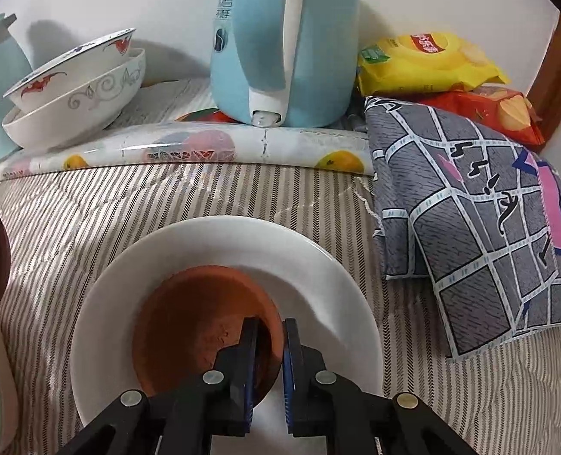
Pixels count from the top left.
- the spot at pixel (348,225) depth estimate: 18.8 centimetres
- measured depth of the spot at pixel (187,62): 31.0 centimetres
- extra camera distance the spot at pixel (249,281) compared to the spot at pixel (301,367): 3.3 centimetres
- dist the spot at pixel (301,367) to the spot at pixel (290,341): 1.5 centimetres
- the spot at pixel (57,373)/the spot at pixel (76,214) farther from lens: the spot at pixel (76,214)
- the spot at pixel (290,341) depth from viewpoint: 9.4 centimetres
